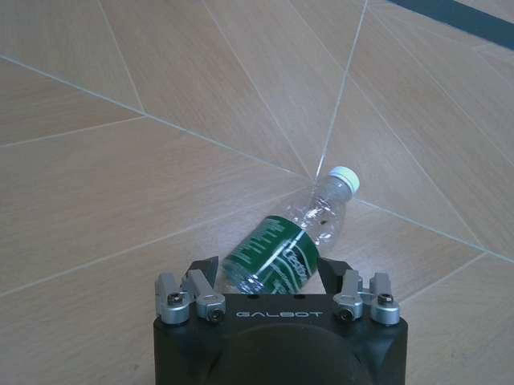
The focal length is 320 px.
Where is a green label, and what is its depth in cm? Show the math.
Pixel: (279, 254)
Endpoints: (248, 235), (304, 282)
Apparent size = sqrt((304 - 248)**2 + (282 - 235)**2) = 73 px
Actual size ~ 5.5 cm
Distance from the camera = focal length * actual size / apparent size = 320 * 5.5 / 73 = 24.1 cm
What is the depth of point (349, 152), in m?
0.387
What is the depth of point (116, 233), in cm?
28.4
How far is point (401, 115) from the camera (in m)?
0.440
